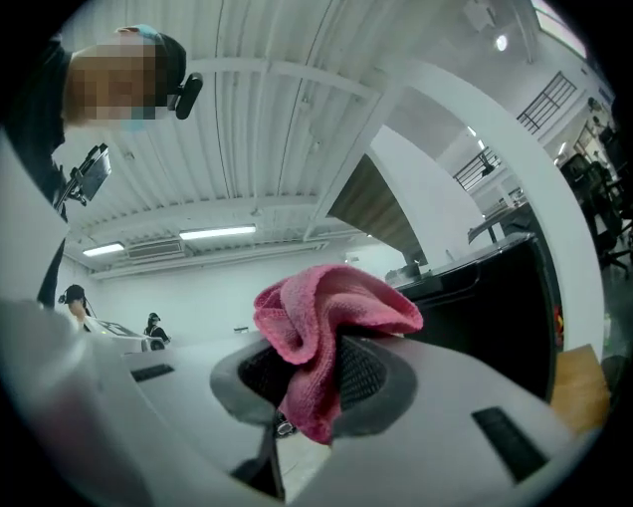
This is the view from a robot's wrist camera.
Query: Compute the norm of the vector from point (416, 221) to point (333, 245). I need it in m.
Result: approx 3.10m
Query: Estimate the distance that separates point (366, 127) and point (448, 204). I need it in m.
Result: About 1.54m.
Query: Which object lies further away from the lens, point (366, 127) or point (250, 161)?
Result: Point (250, 161), I'd say.
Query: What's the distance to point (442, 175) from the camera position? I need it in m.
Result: The camera is 2.30m from point (442, 175).
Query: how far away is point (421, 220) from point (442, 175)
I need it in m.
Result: About 2.27m apart.
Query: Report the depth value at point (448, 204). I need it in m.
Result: Close to 1.71m.
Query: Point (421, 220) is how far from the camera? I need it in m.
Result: 1.20m.
